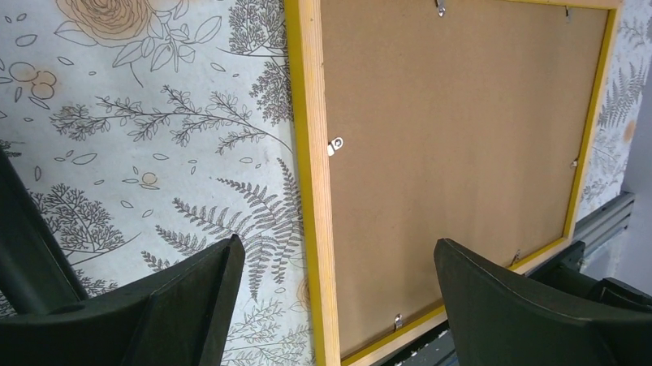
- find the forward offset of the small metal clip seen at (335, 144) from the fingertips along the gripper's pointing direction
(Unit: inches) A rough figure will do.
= 5
